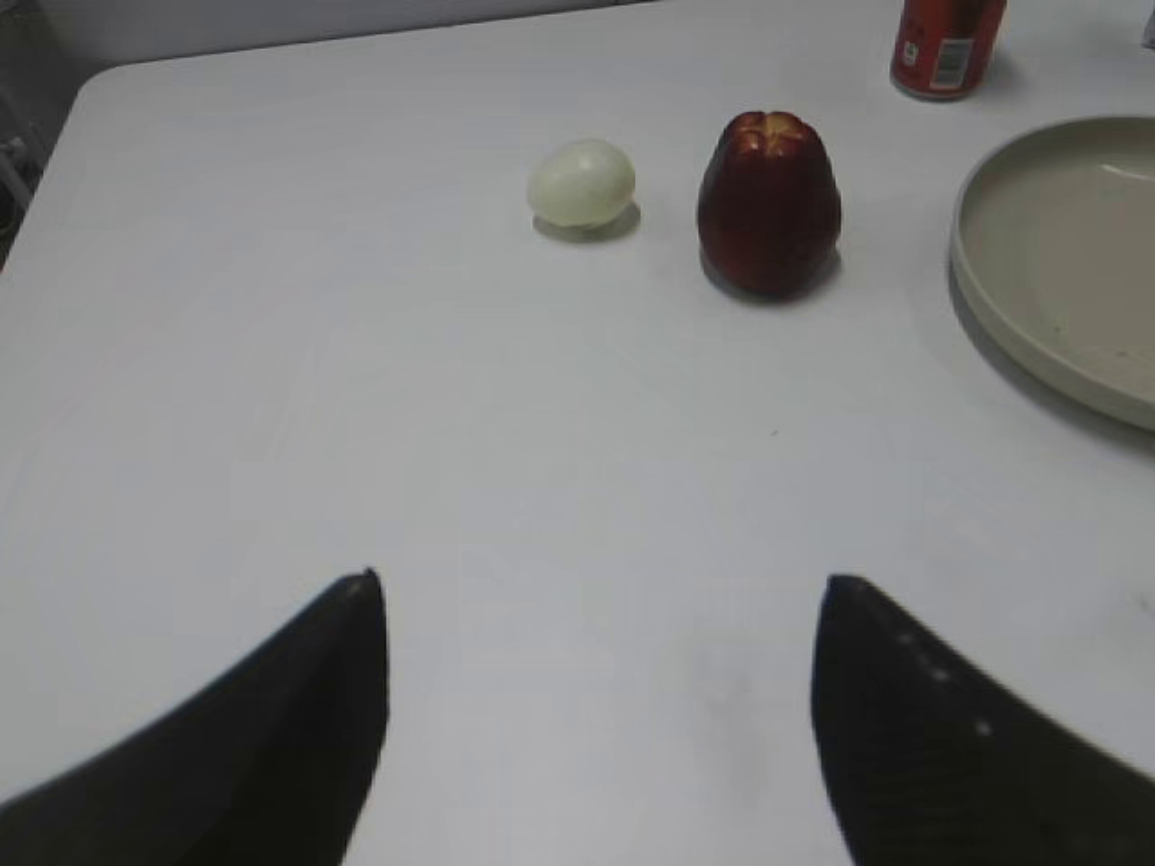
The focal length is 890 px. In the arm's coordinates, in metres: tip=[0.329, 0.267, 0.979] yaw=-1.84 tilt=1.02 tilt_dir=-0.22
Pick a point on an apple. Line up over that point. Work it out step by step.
Apple: pixel (767, 199)
Going straight down, the gripper lands: below the picture
Offset right in the picture ≈ 0.066 m
Offset up in the picture ≈ 0.254 m
Picture right, in the arm's axes = (cos(yaw), sin(yaw)) = (cos(-1.84), sin(-1.84)) = (-0.266, -0.964)
Picture up, in the arm's axes = (-sin(yaw), cos(yaw)) = (0.964, -0.266)
Move = offset right × picture right + offset up × picture up = 0.066 × (-0.266, -0.964) + 0.254 × (0.964, -0.266) = (0.227, -0.131) m
Goal = tip + move = (0.329, 0.267) + (0.227, -0.131) = (0.556, 0.136) m
Length of the move = √(0.227² + (-0.131)²) = 0.262 m
Lined up before the move (within 0.02 m)? 0.262 ≥ 0.02, so no
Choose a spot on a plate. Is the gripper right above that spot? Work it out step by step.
Plate: pixel (1053, 235)
Going straight down, the gripper lands: below the picture
Offset right in the picture ≈ 0.208 m
Offset up in the picture ≈ 0.277 m
Picture right, in the arm's axes = (cos(yaw), sin(yaw)) = (cos(-1.84), sin(-1.84)) = (-0.266, -0.964)
Picture up, in the arm's axes = (-sin(yaw), cos(yaw)) = (0.964, -0.266)
Move = offset right × picture right + offset up × picture up = 0.208 × (-0.266, -0.964) + 0.277 × (0.964, -0.266) = (0.212, -0.274) m
Goal = tip + move = (0.329, 0.267) + (0.212, -0.274) = (0.541, -0.007) m
Length of the move = √(0.212² + (-0.274)²) = 0.346 m
Lined up (within 0.02 m)? 0.346 ≥ 0.02, so no
